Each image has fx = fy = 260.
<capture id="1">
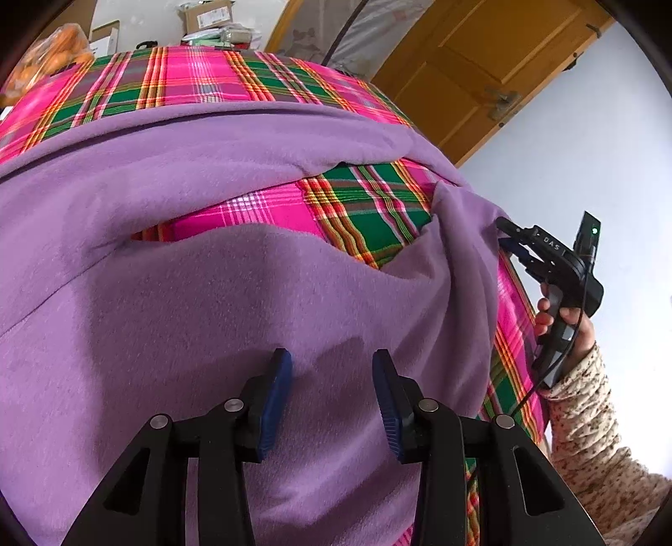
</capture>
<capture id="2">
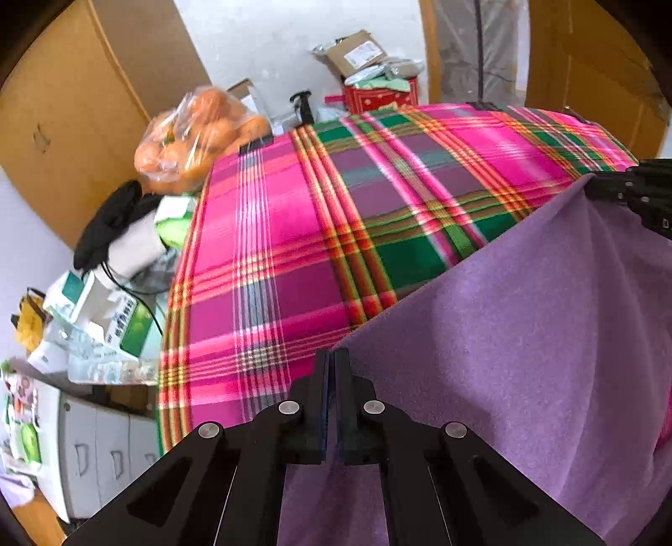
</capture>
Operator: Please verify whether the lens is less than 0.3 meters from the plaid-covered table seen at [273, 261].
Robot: Yes.
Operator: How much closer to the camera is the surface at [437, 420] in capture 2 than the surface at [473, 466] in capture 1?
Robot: 0.047 meters.
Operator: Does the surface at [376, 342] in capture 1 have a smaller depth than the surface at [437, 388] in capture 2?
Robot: No.
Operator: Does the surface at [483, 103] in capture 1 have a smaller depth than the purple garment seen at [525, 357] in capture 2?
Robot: No.
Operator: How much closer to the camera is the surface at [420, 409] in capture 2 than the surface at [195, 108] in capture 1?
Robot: 0.050 meters.
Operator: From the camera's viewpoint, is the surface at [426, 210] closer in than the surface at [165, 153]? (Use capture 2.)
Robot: Yes.
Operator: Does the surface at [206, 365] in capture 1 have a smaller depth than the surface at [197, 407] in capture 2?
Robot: Yes.
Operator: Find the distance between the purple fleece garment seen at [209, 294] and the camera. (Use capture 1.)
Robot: 0.108 meters.
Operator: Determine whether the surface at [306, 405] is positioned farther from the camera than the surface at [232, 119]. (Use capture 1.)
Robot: No.
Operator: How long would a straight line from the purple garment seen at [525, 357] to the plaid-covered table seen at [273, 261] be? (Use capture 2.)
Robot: 0.172 meters.
